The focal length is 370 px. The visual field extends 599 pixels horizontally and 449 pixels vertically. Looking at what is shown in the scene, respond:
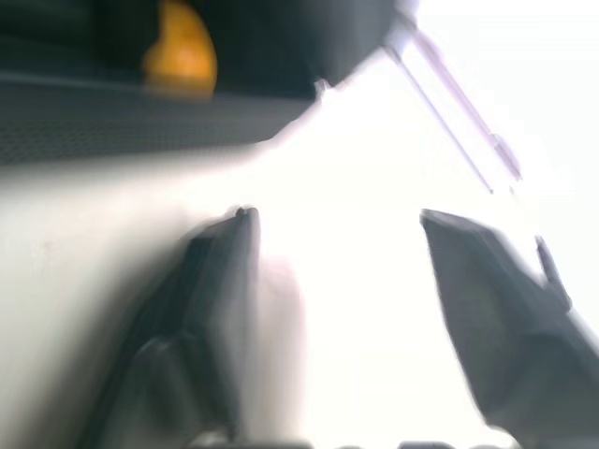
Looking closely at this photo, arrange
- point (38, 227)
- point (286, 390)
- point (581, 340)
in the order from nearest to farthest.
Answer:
point (581, 340)
point (38, 227)
point (286, 390)

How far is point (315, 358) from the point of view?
0.398 feet

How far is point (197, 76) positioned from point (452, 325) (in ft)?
0.322

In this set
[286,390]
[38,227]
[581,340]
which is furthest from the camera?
[286,390]

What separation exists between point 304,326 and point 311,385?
0.75 inches

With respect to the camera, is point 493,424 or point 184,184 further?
point 184,184

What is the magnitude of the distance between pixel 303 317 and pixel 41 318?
0.077 m

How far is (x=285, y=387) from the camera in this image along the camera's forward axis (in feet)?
0.351

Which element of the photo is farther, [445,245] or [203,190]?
[203,190]

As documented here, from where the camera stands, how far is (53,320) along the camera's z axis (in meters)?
0.073

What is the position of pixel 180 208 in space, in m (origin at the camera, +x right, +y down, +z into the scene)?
(-0.036, -0.005, 0.112)

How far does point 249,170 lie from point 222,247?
81 mm

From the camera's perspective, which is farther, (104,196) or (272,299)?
(272,299)

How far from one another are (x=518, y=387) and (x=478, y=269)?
22 millimetres

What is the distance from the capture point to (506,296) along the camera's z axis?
0.064m

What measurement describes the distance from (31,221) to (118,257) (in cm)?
1.9

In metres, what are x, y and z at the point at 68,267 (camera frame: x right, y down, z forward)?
(-0.050, 0.009, 0.080)

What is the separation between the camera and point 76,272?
0.080 m

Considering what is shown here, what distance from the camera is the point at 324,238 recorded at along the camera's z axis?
164 millimetres

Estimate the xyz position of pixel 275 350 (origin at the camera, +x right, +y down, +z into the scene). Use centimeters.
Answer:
(-0.7, 3.8, 11.1)

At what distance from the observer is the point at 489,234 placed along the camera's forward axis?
76 millimetres

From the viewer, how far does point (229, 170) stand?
14.3 centimetres

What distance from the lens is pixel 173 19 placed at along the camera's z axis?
0.338ft
